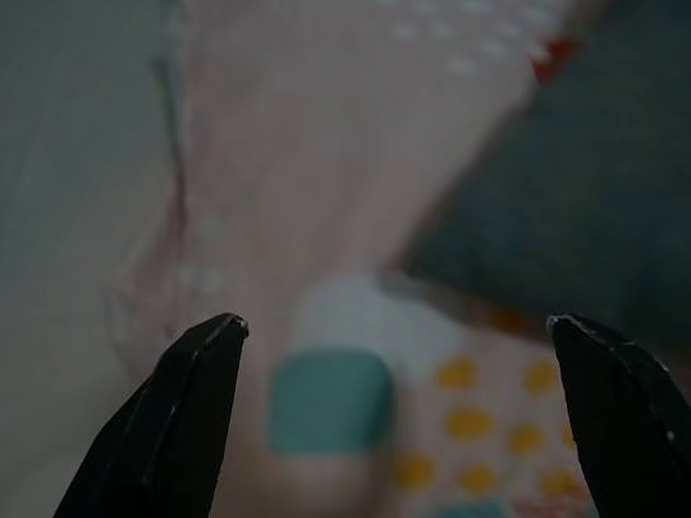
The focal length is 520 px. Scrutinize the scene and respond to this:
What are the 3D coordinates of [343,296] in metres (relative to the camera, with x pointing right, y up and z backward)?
(-0.001, -0.016, -0.219)

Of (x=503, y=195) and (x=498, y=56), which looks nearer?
(x=503, y=195)

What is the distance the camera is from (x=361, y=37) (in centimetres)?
30.4

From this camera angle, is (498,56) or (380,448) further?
(498,56)

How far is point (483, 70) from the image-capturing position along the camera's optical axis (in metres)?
0.28

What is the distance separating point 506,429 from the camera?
0.21 metres

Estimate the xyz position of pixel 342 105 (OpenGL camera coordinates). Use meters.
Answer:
(-0.001, 0.079, -0.273)

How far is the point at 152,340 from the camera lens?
0.29m

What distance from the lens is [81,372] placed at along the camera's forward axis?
35.7cm

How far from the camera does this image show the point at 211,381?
0.09 meters

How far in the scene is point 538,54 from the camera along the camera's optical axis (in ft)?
0.97

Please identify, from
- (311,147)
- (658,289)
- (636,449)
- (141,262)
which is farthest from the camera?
(141,262)

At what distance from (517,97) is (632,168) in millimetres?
104

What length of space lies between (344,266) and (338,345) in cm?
3.5

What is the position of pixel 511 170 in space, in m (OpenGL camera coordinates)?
(0.067, 0.035, -0.209)

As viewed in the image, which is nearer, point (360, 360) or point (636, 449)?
point (636, 449)

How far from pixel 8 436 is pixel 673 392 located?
0.38 metres

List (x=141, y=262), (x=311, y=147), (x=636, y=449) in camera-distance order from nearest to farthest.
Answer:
(x=636, y=449)
(x=311, y=147)
(x=141, y=262)

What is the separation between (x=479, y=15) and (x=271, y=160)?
6.45 inches

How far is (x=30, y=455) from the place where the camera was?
328 millimetres

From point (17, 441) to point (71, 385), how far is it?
44mm

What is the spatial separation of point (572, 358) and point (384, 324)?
116 millimetres

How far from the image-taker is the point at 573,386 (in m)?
0.10
